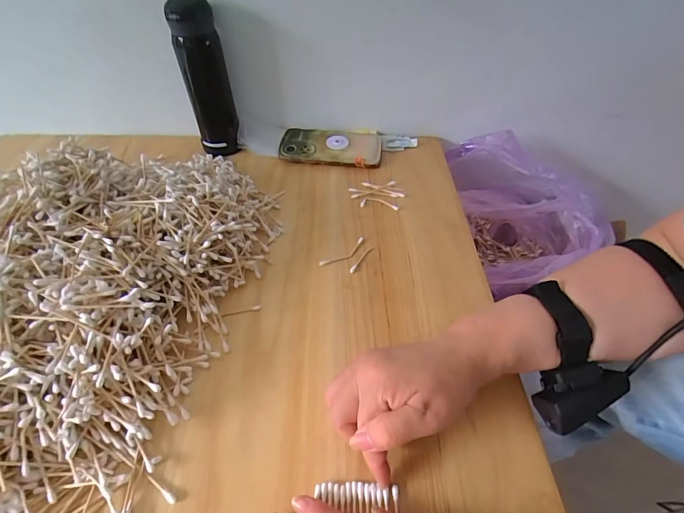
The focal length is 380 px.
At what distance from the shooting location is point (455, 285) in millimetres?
433

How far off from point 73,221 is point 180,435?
25.0 centimetres

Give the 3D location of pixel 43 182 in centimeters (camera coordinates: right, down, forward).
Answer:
(-30.6, -7.6, 38.5)

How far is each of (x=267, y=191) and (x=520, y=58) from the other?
0.419 metres

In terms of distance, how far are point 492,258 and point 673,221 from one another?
366 mm

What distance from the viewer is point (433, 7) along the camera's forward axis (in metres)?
0.390

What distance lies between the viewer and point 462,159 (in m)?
0.675

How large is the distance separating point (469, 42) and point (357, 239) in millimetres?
296

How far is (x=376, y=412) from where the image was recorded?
265 millimetres

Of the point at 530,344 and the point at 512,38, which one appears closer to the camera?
the point at 530,344

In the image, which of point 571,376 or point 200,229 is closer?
point 571,376

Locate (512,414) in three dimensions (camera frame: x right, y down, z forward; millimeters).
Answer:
(145, 135, 321)

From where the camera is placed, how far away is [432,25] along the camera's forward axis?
16.80 inches

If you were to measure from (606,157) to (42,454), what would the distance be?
935 millimetres

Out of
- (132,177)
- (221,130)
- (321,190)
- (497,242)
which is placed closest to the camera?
(132,177)

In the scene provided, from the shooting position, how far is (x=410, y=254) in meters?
0.471

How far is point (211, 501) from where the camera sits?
0.283m

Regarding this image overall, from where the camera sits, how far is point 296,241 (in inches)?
19.18

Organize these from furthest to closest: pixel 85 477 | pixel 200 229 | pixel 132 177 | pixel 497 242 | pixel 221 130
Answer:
pixel 497 242
pixel 221 130
pixel 132 177
pixel 200 229
pixel 85 477

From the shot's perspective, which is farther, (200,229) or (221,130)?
(221,130)

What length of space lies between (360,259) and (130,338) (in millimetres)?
255

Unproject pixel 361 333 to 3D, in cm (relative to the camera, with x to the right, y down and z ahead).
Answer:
(2.0, 7.9, 38.8)

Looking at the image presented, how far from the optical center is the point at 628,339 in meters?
0.297
